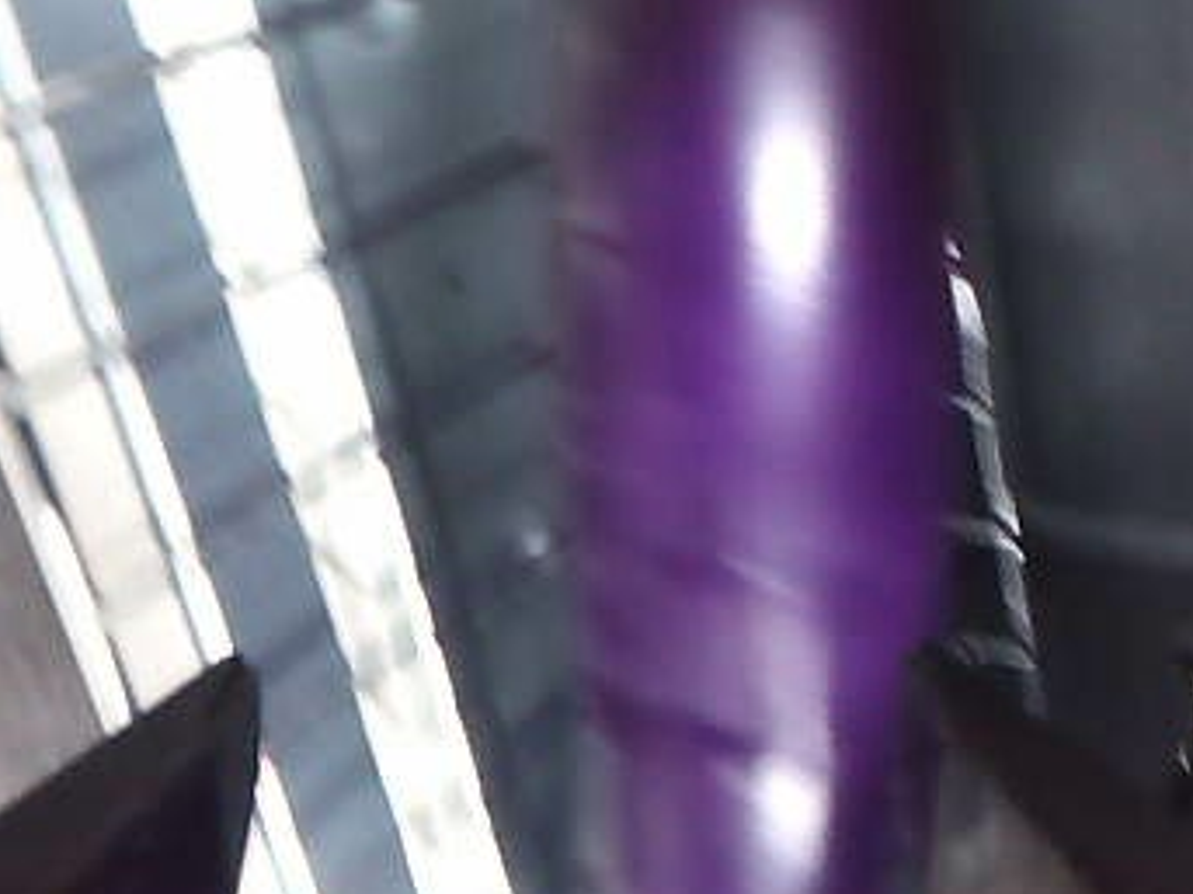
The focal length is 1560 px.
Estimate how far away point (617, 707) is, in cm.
16.7
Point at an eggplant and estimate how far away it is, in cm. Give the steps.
Pixel: (759, 474)
Edge pixels: (572, 433), (951, 433)
Apparent size = 951 − 572 = 379 px
Real size ≈ 3.8 cm
Distance from the camera = focal length × real size ÷ apparent size = 1560 × 3.8 ÷ 379 = 15.6 cm
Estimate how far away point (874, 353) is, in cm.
15.0
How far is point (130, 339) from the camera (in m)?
0.208
